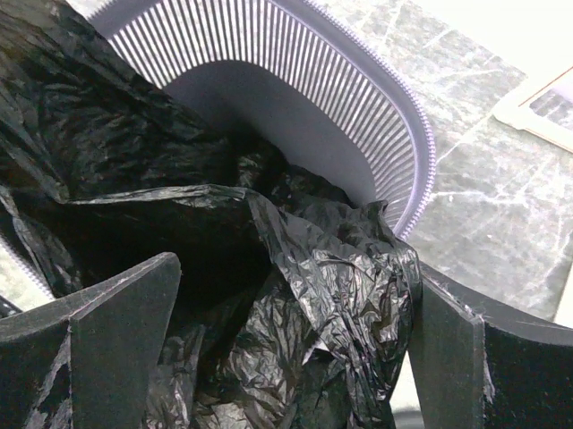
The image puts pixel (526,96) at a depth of 51 cm.
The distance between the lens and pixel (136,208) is 22 cm.
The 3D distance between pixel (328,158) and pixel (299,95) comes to 8 cm.
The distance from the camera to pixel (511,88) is 60 cm.
